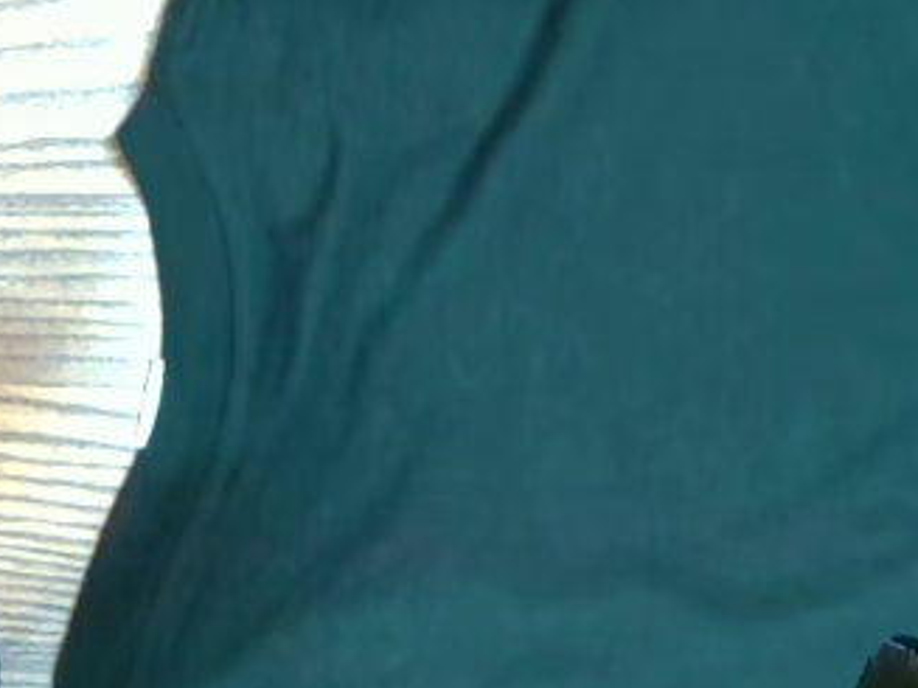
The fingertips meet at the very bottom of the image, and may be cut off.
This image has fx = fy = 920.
Input: How far forward, along the gripper's axis, is the dark fabric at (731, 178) from the tips of the jaws, in cm?
Output: 24.2 cm.
Input: can u tell if the dark fabric is left or right of gripper
Output: Right.
